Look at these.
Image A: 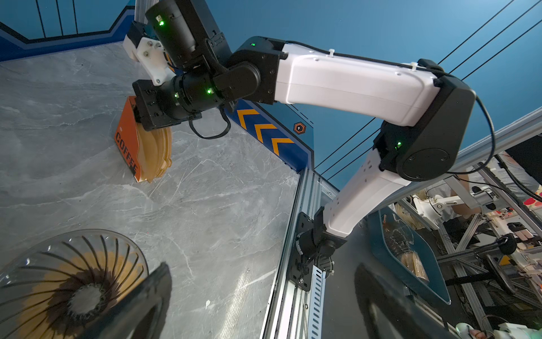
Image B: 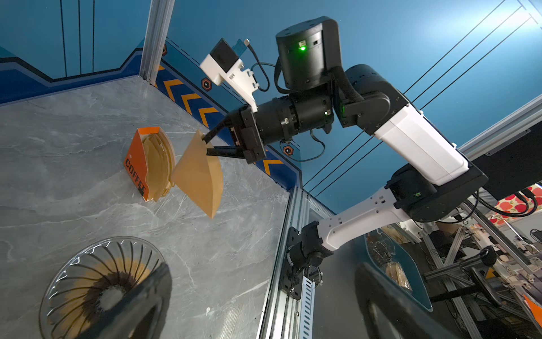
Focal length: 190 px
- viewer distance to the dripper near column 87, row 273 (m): 0.228
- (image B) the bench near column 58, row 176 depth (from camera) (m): 0.382
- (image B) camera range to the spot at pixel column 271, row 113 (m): 0.264
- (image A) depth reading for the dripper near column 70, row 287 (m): 0.206
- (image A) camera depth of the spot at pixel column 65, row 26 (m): 0.460
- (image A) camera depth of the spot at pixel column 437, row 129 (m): 0.216
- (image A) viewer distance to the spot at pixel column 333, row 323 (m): 0.469
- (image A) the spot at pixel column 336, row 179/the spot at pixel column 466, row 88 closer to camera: spot at pixel column 466, row 88
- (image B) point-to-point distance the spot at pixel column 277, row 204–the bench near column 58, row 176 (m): 0.577
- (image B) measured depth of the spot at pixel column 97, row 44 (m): 0.529
